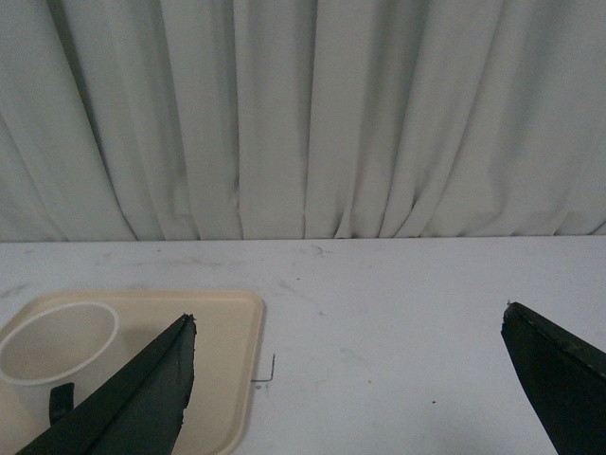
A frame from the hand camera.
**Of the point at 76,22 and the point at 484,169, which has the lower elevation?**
The point at 484,169

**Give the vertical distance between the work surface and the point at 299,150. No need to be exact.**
17 cm

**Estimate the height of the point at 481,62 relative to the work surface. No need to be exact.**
28 cm

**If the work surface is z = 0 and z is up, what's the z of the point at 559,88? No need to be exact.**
25 cm

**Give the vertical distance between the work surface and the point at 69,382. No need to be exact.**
9 cm

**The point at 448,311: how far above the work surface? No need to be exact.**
0 cm

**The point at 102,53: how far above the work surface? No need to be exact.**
29 cm

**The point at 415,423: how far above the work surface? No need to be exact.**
0 cm

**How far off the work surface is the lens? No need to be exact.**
33 cm

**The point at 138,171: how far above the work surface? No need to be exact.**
13 cm

